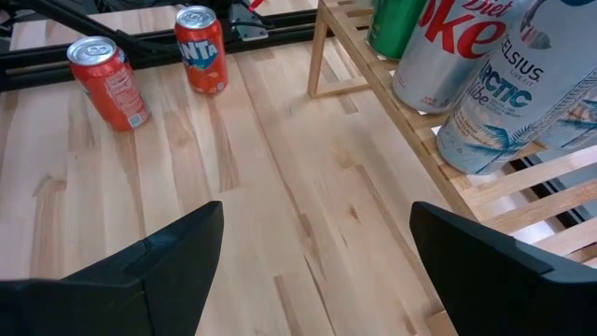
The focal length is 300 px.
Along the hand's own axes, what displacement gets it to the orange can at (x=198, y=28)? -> left by 0.142 metres, up by 0.085 metres, forward by 0.346 metres
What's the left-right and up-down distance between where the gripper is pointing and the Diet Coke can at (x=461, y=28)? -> right by 0.103 metres, up by 0.071 metres
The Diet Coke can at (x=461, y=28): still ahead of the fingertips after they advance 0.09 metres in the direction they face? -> yes
